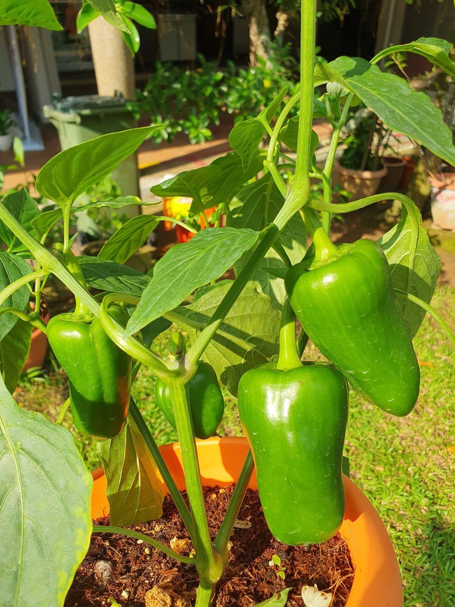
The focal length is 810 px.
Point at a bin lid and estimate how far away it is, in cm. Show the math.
Pixel: (87, 105)
Opposite edges: (45, 107), (128, 102)
Size in the image = √((128 - 45)² + (107 - 102)²) = 83 px
Physical size ≈ 46.8 cm
Depth = focal length × physical size / size in the image = 810 × 46.8 / 83 = 456.7 cm
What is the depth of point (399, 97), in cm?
175.7
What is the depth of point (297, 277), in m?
1.86
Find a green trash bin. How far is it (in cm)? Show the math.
Pixel: (91, 126)
Opposite edges: (81, 96), (125, 214)
Size in the image = √((125 - 81)² + (214 - 96)²) = 126 px
Physical size ≈ 72.0 cm
Depth = focal length × physical size / size in the image = 810 × 72.0 / 126 = 462.9 cm
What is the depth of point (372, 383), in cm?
190.4
